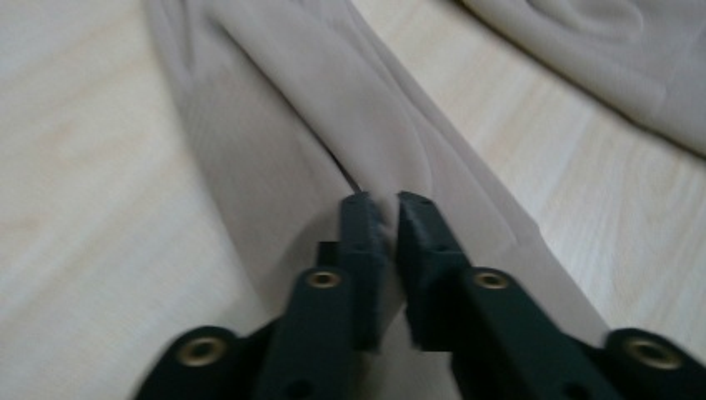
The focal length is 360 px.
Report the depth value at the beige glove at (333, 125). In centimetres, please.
12.2
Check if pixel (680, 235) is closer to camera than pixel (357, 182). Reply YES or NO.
NO.
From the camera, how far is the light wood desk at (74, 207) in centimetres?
11.6
